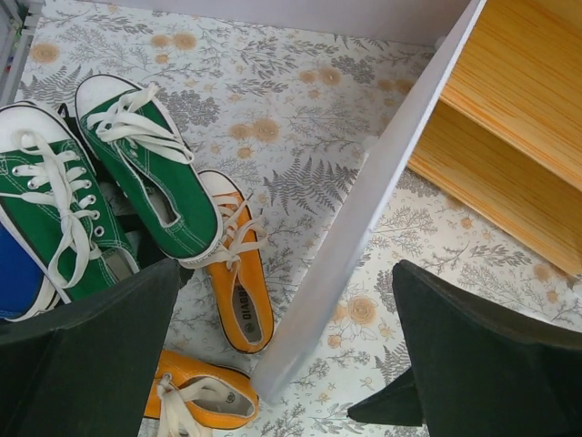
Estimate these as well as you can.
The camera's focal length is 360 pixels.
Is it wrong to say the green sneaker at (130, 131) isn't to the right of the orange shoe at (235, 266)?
no
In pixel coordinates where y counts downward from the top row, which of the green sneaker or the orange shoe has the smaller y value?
the green sneaker
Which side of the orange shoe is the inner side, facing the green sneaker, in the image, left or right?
left
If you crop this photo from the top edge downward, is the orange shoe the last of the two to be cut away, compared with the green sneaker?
yes
